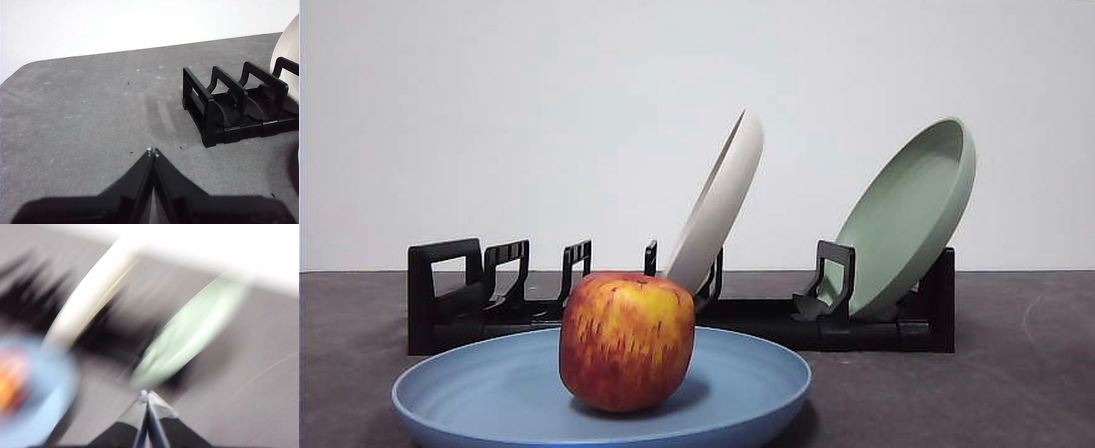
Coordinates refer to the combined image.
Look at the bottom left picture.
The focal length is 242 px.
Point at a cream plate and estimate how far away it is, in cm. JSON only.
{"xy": [87, 294], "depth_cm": 31.5}
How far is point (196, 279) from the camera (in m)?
0.687
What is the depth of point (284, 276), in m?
0.696
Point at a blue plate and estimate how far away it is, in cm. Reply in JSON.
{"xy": [53, 380], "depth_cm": 38.5}
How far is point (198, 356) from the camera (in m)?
0.477
